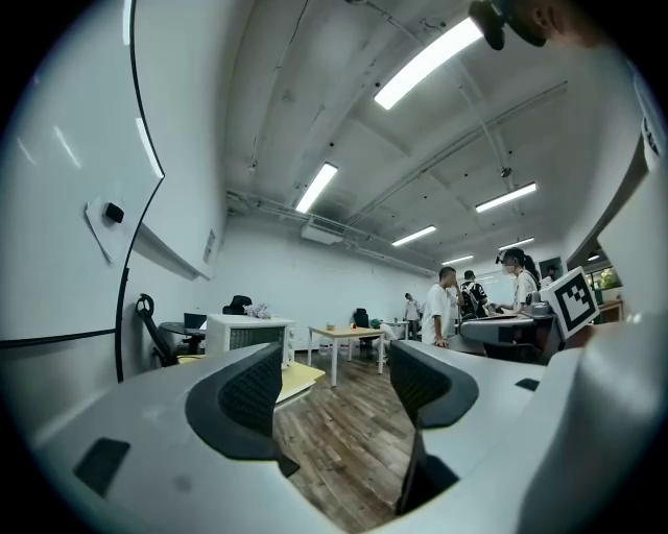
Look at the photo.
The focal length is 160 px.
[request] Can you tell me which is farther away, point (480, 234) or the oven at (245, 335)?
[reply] I'd go with point (480, 234).
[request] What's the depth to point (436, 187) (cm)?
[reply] Close to 283.1 cm.
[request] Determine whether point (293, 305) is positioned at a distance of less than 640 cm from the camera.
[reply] yes
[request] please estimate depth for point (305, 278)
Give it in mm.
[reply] It's about 3769 mm away.
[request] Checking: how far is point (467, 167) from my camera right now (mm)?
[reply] Looks like 2186 mm.
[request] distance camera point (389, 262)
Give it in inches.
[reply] Its depth is about 215.0 in.
